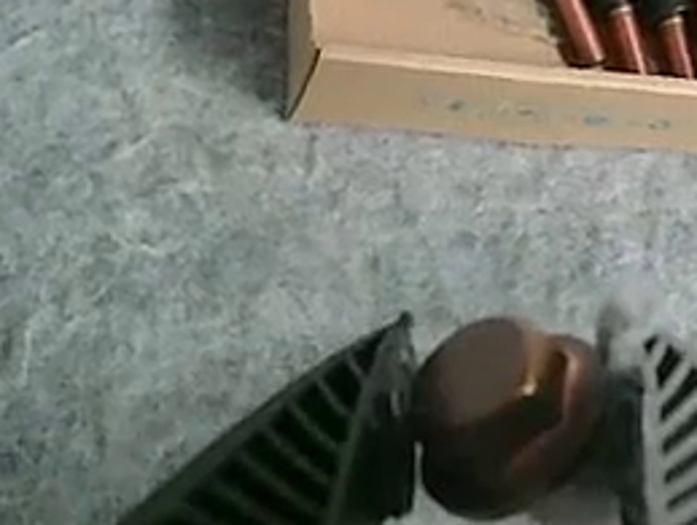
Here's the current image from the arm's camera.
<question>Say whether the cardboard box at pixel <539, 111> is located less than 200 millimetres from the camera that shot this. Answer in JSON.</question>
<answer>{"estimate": false}</answer>
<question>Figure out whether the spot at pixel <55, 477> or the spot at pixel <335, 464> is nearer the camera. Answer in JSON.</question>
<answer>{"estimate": "spot at pixel <335, 464>"}</answer>
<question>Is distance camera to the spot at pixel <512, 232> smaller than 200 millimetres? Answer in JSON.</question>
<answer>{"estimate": false}</answer>
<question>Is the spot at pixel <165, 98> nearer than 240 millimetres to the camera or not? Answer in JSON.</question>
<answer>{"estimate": false}</answer>
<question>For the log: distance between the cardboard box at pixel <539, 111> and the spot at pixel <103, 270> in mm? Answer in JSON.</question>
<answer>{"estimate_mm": 133}</answer>
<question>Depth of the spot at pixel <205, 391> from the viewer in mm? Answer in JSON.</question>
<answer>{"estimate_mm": 344}</answer>
